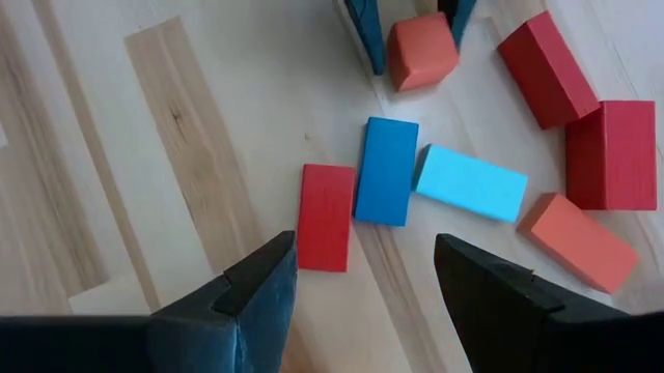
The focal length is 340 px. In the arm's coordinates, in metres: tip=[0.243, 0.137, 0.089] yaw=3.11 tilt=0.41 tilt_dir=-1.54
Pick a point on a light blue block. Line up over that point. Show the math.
Light blue block: at (471, 184)
Going straight down, the gripper lands at: (359, 227)
Gap right in the image ≈ 0.063 m
Gap up in the image ≈ 0.025 m
Image right, in the arm's axes = (cos(yaw), sin(yaw)) = (cos(3.11), sin(3.11)) = (-1.000, 0.032)
Image up, in the arm's axes = (-sin(yaw), cos(yaw)) = (-0.032, -1.000)
Move = gap right · image right + gap up · image up = 0.063 · (-1.000, 0.032) + 0.025 · (-0.032, -1.000) = (-0.064, -0.023) m
Target = tip + move = (0.243, 0.137) + (-0.064, -0.023) = (0.179, 0.114) m
Length of the move = √((-0.064)² + (-0.023)²) = 0.068 m
Already lined up (within 0.02 m)? 0.068 ≥ 0.02, so no
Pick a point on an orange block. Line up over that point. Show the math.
Orange block: at (561, 229)
Going straight down, the gripper lands at: (359, 227)
Gap right in the image ≈ 0.115 m
Gap up in the image ≈ 0.000 m
Image right, in the arm's axes = (cos(yaw), sin(yaw)) = (cos(3.11), sin(3.11)) = (-1.000, 0.032)
Image up, in the arm's axes = (-sin(yaw), cos(yaw)) = (-0.032, -1.000)
Move = gap right · image right + gap up · image up = 0.115 · (-1.000, 0.032) + 0.000 · (-0.032, -1.000) = (-0.115, 0.004) m
Target = tip + move = (0.243, 0.137) + (-0.115, 0.004) = (0.128, 0.141) m
Length of the move = √((-0.115)² + 0.004²) = 0.115 m
Already lined up (within 0.02 m)? 0.115 ≥ 0.02, so no
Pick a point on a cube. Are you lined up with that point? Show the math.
Cube: at (609, 139)
Going straight down, the gripper lands at: (359, 227)
Gap right in the image ≈ 0.133 m
Gap up in the image ≈ 0.049 m
Image right, in the arm's axes = (cos(yaw), sin(yaw)) = (cos(3.11), sin(3.11)) = (-1.000, 0.032)
Image up, in the arm's axes = (-sin(yaw), cos(yaw)) = (-0.032, -1.000)
Move = gap right · image right + gap up · image up = 0.133 · (-1.000, 0.032) + 0.049 · (-0.032, -1.000) = (-0.135, -0.045) m
Target = tip + move = (0.243, 0.137) + (-0.135, -0.045) = (0.108, 0.092) m
Length of the move = √((-0.135)² + (-0.045)²) = 0.142 m
Lined up (within 0.02 m)? 0.142 ≥ 0.02, so no
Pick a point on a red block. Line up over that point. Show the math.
Red block: at (535, 53)
Going straight down, the gripper lands at: (359, 227)
Gap right in the image ≈ 0.097 m
Gap up in the image ≈ 0.098 m
Image right, in the arm's axes = (cos(yaw), sin(yaw)) = (cos(3.11), sin(3.11)) = (-1.000, 0.032)
Image up, in the arm's axes = (-sin(yaw), cos(yaw)) = (-0.032, -1.000)
Move = gap right · image right + gap up · image up = 0.097 · (-1.000, 0.032) + 0.098 · (-0.032, -1.000) = (-0.100, -0.095) m
Target = tip + move = (0.243, 0.137) + (-0.100, -0.095) = (0.143, 0.042) m
Length of the move = √((-0.100)² + (-0.095)²) = 0.138 m
Already lined up (within 0.02 m)? 0.138 ≥ 0.02, so no
